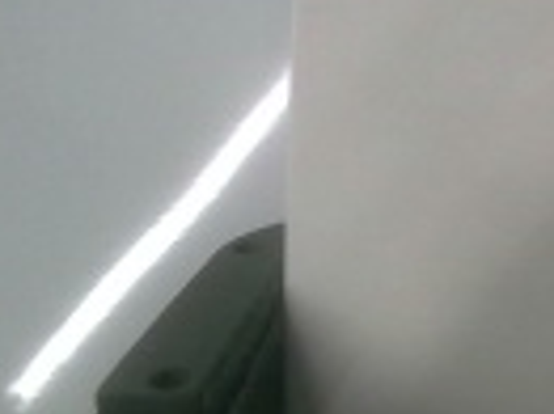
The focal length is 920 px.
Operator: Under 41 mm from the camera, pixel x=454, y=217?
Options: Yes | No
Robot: No
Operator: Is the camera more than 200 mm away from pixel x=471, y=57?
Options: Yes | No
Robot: No
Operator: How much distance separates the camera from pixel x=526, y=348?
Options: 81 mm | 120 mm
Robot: 81 mm
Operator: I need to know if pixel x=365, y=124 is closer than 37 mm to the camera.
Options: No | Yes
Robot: No
